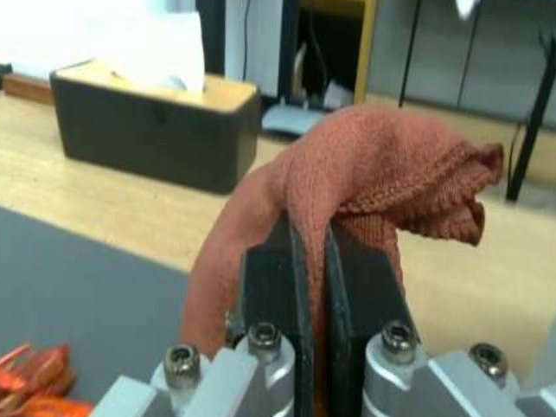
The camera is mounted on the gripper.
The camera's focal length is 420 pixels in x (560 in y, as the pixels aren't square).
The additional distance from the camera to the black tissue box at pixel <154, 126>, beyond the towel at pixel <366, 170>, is 348 mm.
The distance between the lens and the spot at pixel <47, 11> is 629 mm.
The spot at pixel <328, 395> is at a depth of 104 mm.
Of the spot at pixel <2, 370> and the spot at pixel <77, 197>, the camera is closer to the spot at pixel <2, 370>.
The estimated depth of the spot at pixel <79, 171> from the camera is 510 mm.
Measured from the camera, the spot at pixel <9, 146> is 542 mm away.
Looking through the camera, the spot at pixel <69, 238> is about 411 mm away.
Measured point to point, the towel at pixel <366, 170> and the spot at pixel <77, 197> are 418 mm apart.
